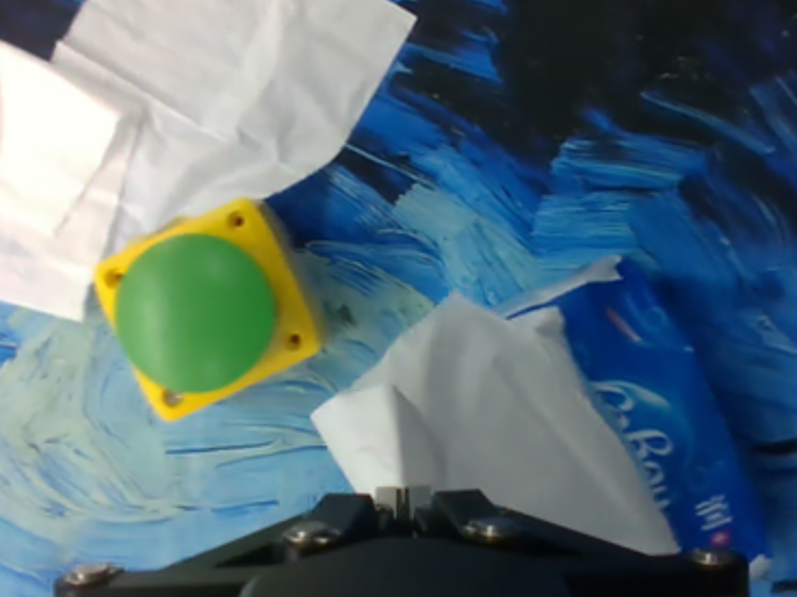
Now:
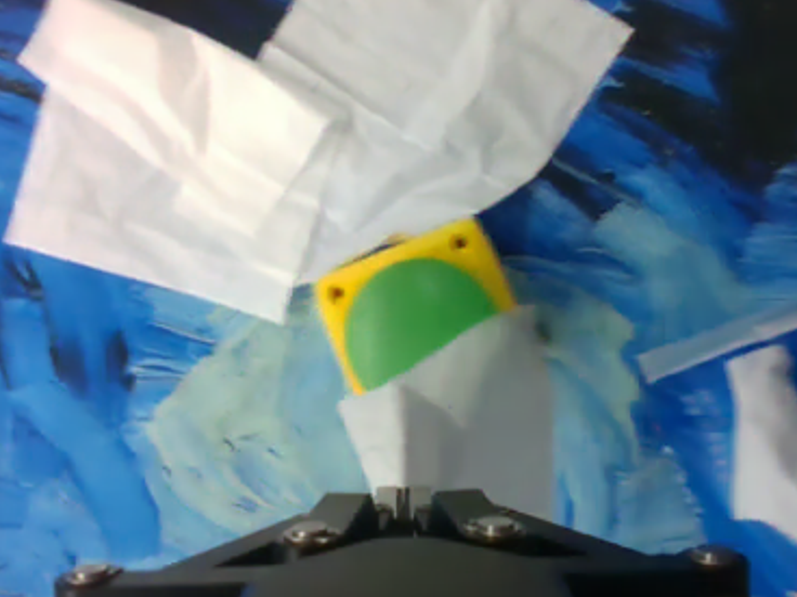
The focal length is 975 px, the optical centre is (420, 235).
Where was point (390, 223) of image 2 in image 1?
[182, 212]
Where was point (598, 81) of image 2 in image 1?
[388, 67]
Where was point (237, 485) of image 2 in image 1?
[45, 489]
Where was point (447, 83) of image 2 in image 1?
[240, 75]
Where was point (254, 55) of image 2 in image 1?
[47, 56]
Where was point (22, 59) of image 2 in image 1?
out of view
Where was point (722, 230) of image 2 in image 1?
[513, 205]
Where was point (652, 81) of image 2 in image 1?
[440, 65]
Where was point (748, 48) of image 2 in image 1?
[527, 29]
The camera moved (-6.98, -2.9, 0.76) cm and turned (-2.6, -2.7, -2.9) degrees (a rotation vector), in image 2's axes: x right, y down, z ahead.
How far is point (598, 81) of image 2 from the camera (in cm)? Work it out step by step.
Same point in image 1: (388, 67)
Lens distortion: small
Without the rotation = (388, 67) rotated by (2.6, 2.7, 2.9) degrees = (444, 21)
Disparity in x = 444 - 598 = -154 px
Pixels from centre = 444 - 420 = 24 px
Depth = (focal length * move right - pixels from centre * move ahead) / disparity = (975 * (-6.98) - 24 * 0.76) / (-154) = (-6805.5 - 18.24) / (-154) = -6823.74 / (-154) = 44.3 cm
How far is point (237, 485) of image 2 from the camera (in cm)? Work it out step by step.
Same point in image 1: (45, 489)
Lens distortion: small
Without the rotation = (45, 489) rotated by (2.6, 2.7, 2.9) degrees = (89, 421)
Disparity in x = 89 - 237 = -148 px
Pixels from centre = 89 - 420 = -331 px
Depth = (focal length * move right - pixels from centre * move ahead) / disparity = (975 * (-6.98) - (-331) * 0.76) / (-148) = (-6805.5 - (-251.56)) / (-148) = -6553.94 / (-148) = 44.3 cm
